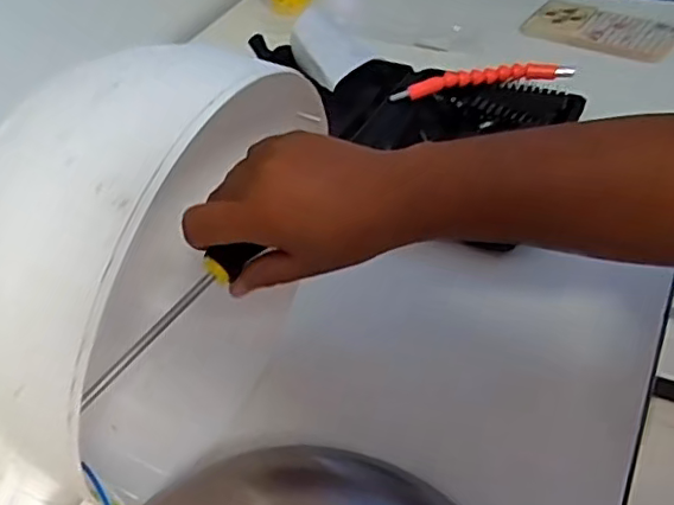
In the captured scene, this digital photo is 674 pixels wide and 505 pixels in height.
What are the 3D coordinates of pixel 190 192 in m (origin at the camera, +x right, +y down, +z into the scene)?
(-0.108, -0.044, 0.509)

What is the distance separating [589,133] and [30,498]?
1.084 feet

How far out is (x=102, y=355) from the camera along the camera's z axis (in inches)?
17.87

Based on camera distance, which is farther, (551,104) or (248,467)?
(551,104)

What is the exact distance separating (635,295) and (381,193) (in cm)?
25.3

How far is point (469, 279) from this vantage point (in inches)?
20.15

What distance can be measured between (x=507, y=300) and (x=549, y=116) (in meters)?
0.23

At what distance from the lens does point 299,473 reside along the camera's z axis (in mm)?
370

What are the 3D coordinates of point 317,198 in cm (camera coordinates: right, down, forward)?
(-1.0, -2.6, 33.8)

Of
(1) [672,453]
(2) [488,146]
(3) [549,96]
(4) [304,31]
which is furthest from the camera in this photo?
(1) [672,453]

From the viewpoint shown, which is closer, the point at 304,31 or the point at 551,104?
the point at 551,104

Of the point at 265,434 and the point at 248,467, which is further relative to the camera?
the point at 265,434

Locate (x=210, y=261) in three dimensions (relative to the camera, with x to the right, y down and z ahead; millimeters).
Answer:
(-69, 5, 375)

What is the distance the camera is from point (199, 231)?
0.35 m

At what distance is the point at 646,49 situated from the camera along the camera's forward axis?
771 millimetres

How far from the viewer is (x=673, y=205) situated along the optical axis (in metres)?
0.36

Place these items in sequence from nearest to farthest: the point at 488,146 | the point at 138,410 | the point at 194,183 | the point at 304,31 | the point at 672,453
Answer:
the point at 488,146
the point at 138,410
the point at 194,183
the point at 304,31
the point at 672,453

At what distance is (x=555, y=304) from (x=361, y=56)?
371mm

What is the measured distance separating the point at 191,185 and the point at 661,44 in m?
0.57

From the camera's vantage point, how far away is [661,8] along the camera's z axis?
843 millimetres

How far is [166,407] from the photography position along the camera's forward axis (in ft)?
1.52

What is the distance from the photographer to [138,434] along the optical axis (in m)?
0.45

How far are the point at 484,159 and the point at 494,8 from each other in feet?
2.02
